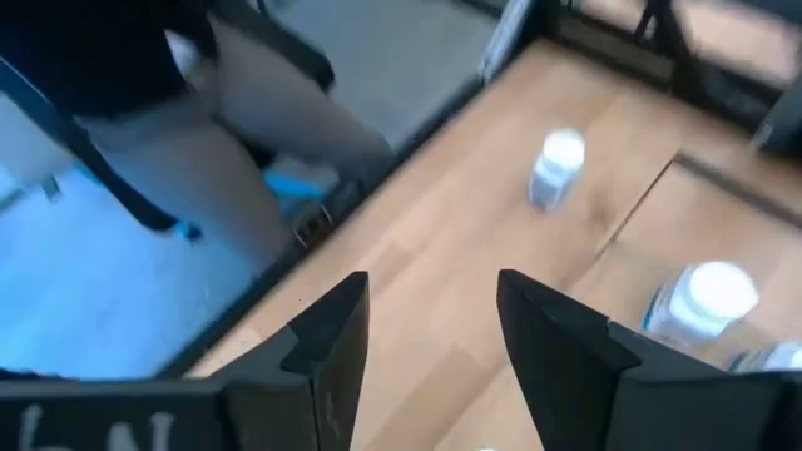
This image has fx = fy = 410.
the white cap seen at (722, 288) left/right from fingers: Right 21.3 centimeters
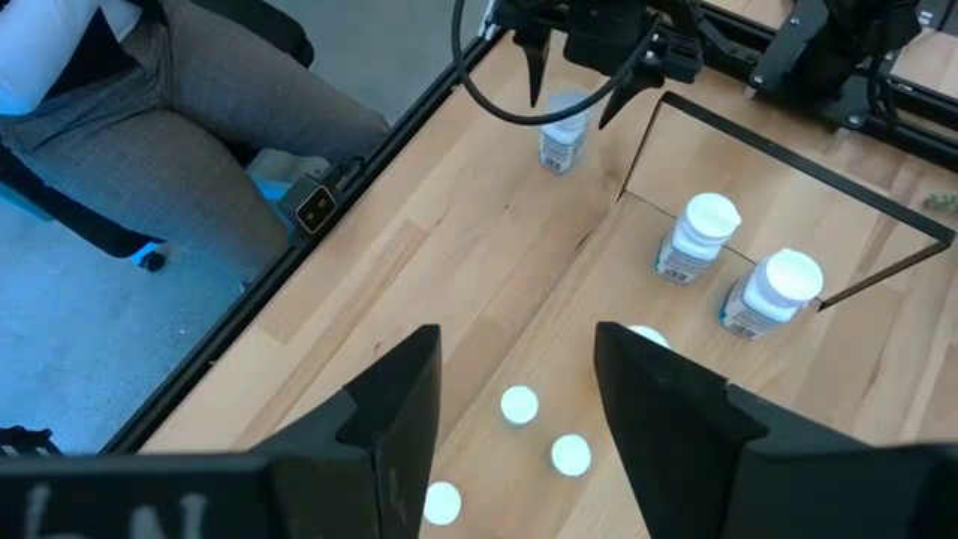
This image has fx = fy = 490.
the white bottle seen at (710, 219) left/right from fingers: Right 16.5 centimeters
